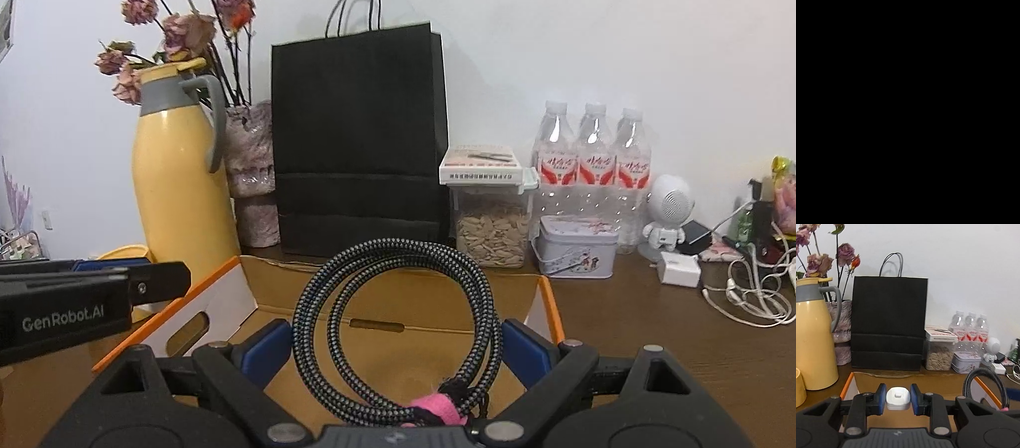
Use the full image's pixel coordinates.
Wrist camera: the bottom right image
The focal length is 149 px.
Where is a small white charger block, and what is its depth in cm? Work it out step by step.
Position in the image: (898, 397)
Edges: (898, 386), (898, 410)
Apparent size = 410 - 386 = 24 px
Actual size ≈ 2.1 cm
Depth = focal length · actual size / apparent size = 149 · 2.1 / 24 = 13.0 cm
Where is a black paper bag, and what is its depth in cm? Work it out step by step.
Position in the image: (888, 328)
Edges: (851, 321), (924, 325)
Apparent size = √((924 - 851)² + (325 - 321)²) = 73 px
Actual size ≈ 25.1 cm
Depth = focal length · actual size / apparent size = 149 · 25.1 / 73 = 51.2 cm
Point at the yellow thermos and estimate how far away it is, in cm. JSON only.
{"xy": [812, 338], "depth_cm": 33.7}
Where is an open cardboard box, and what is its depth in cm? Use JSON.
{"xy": [850, 384], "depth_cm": 32.0}
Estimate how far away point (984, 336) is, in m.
0.575
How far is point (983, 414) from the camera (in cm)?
7.8
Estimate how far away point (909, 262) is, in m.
0.516
